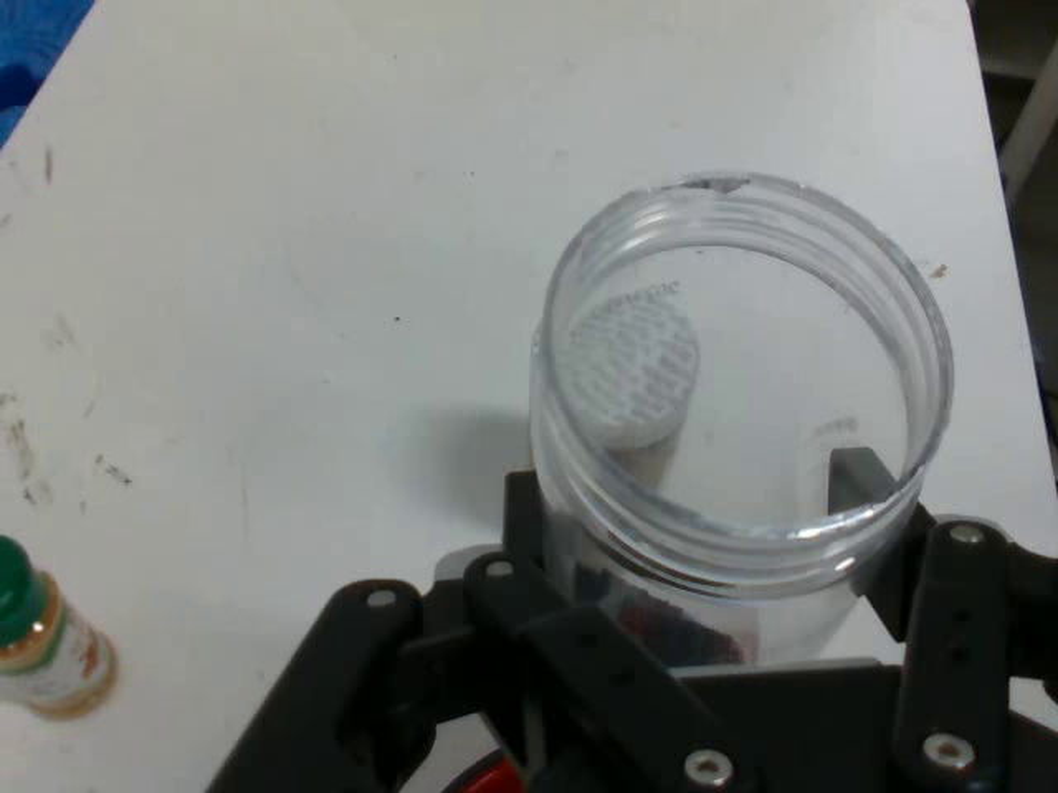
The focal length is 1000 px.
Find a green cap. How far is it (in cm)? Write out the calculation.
Position in the image: (23, 593)
Edges: (23, 550), (23, 636)
Span in the image = 636 - 550 = 86 px
Real span ≈ 2.9 cm
Distance from the camera = focal length × real span / span in the image = 1000 × 2.9 / 86 = 33.7 cm
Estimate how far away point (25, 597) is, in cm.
33.4
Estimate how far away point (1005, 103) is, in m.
1.396
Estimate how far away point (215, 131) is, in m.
0.604
